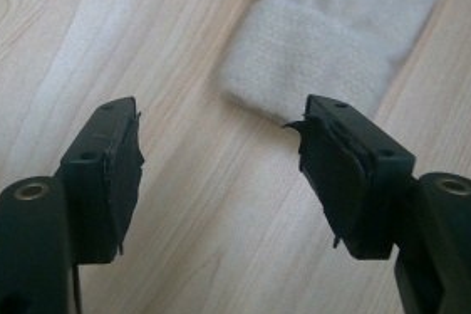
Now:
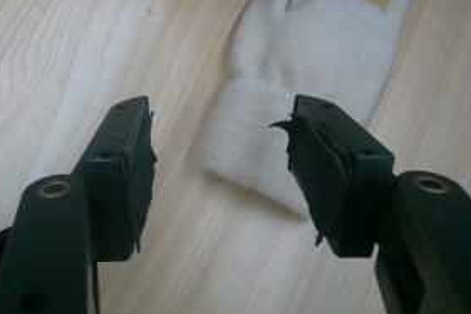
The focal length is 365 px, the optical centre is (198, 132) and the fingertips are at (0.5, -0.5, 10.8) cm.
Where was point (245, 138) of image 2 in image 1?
[272, 61]
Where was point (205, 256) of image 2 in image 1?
[221, 186]
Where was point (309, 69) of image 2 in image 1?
out of view
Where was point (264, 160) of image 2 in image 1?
[292, 84]
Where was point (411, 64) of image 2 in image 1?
out of view
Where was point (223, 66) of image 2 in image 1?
out of view
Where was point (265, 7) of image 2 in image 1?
out of view
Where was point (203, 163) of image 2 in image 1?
[225, 86]
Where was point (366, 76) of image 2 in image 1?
[409, 4]
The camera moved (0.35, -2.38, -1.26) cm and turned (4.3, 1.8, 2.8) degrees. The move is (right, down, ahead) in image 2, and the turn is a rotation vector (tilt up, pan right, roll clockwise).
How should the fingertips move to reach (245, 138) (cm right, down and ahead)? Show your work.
Match in image 1: (272, 61)
Lens distortion: small
Corrected for the turn = (272, 61) rotated by (-4.3, -1.8, -2.8) degrees = (257, 86)
Shift in y = 86 - 138 = -52 px
Pixels from centre = 86 - 132 = -46 px
Depth = (focal length · move down - pixels from centre · move ahead) / shift = (365 · (-2.38) - (-46) · (-1.26)) / (-52) = (-868.7 - 57.96) / (-52) = -926.66 / (-52) = 17.8 cm
Right of the camera = (x - centre x) · depth / focal length = (245 - 198) · 17.8 / 365 = 2.3 cm
Down from the camera = (y - centre y) · depth / focal length = (138 - 132) · 17.8 / 365 = 0.3 cm
From the fingertips = (right, down, depth) - fingertips = (2.3, 0.3, 17.8) - (0.5, -0.5, 10.8) = (1.8, 0.8, 7.0) cm
Between the fingers? no
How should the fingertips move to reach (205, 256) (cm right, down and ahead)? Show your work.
Match in image 1: (221, 186)
Lens distortion: small
Corrected for the turn = (221, 186) rotated by (-4.3, -1.8, -2.8) degrees = (213, 213)
Shift in y = 213 - 256 = -43 px
Pixels from centre = 213 - 132 = 81 px
Depth = (focal length · move down - pixels from centre · move ahead) / shift = (365 · (-2.38) - 81 · (-1.26)) / (-43) = (-868.7 - (-102.06)) / (-43) = -766.64 / (-43) = 17.8 cm
Right of the camera = (x - centre x) · depth / focal length = (205 - 198) · 17.8 / 365 = 0.3 cm
Down from the camera = (y - centre y) · depth / focal length = (256 - 132) · 17.8 / 365 = 6.0 cm
From the fingertips = (right, down, depth) - fingertips = (0.3, 6.0, 17.8) - (0.5, -0.5, 10.8) = (-0.2, 6.5, 7.0) cm
Between the fingers? no
